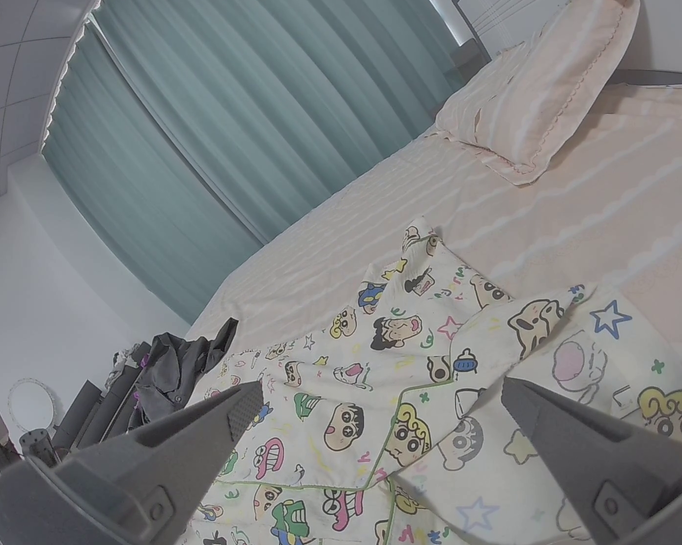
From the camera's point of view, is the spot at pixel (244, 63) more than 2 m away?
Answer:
no
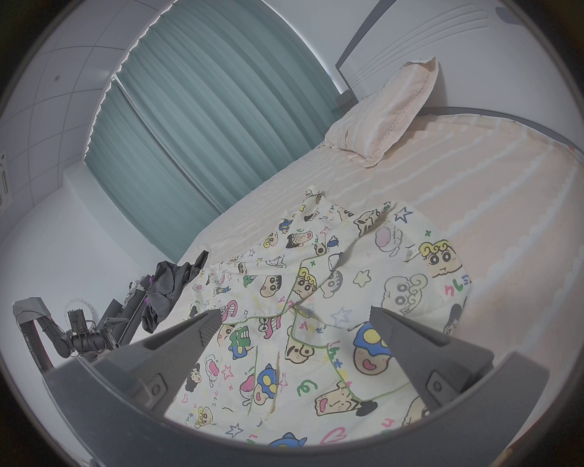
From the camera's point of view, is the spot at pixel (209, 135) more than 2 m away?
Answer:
no
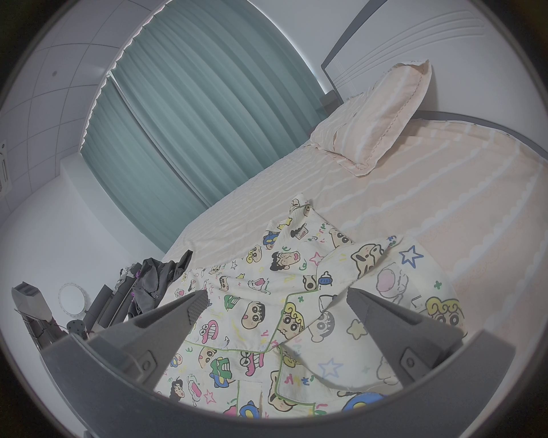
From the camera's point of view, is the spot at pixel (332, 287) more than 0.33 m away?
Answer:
no
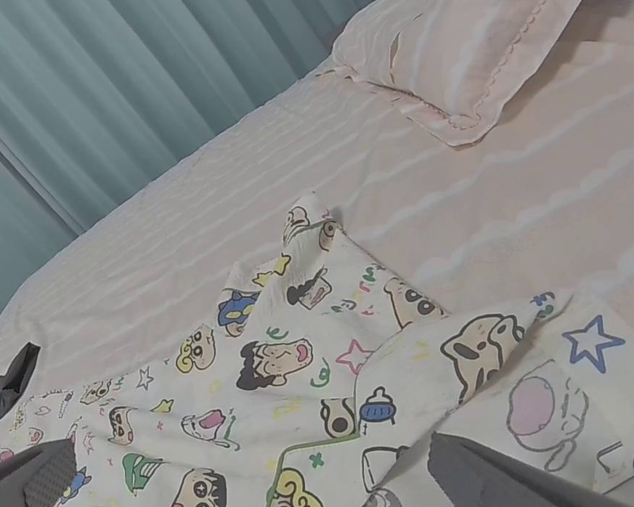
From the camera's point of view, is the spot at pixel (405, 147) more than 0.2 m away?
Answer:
yes
